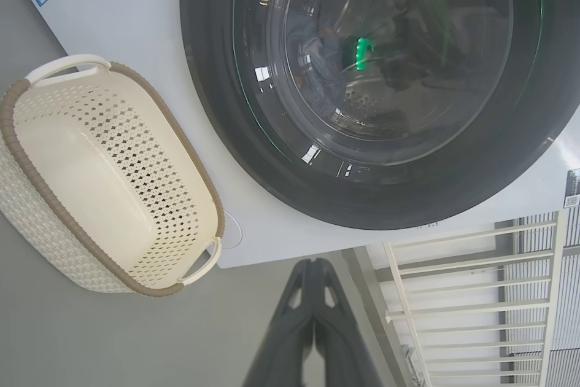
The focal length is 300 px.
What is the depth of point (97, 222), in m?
0.451
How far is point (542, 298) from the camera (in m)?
1.663
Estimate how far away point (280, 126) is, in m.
0.406
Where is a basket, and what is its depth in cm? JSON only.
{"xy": [94, 179], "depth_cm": 45.7}
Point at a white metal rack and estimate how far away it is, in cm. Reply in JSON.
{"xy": [469, 311], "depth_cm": 176.7}
